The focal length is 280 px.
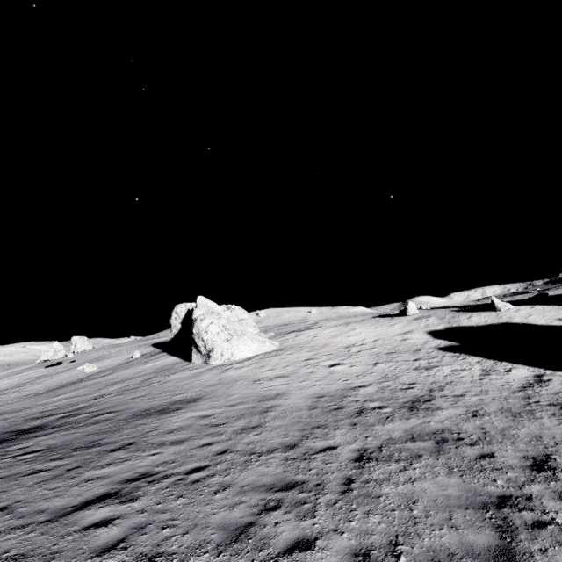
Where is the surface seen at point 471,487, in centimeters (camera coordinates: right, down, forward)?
(405, 439, 596)

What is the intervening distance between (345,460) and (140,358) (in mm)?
43165

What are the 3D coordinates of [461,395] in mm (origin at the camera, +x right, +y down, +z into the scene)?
(8444, 5362, 13148)

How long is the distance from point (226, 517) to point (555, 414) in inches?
472

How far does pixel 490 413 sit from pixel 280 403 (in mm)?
8596

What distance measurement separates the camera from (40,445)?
11469mm

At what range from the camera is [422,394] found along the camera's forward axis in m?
13.6

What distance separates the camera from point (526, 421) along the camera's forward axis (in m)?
9.72

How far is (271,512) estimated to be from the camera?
5578mm

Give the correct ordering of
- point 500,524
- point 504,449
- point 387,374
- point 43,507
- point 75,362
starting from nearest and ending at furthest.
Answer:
point 500,524 → point 43,507 → point 504,449 → point 387,374 → point 75,362

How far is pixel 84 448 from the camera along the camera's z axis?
10.5 meters

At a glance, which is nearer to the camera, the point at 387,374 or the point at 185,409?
the point at 185,409

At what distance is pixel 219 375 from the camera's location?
2231 centimetres

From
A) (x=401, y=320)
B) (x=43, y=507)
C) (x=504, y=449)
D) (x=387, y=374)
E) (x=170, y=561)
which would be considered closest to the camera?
(x=170, y=561)

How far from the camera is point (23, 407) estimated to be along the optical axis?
24.7 meters

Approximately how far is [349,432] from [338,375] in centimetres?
893

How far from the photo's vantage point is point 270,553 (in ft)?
14.7

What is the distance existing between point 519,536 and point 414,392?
1019 cm

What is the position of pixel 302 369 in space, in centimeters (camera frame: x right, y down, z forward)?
(160, 657, 2092)

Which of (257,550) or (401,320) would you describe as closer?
(257,550)

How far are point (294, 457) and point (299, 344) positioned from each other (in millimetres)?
22122

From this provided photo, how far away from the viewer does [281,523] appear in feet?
17.1

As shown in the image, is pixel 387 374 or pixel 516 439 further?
pixel 387 374
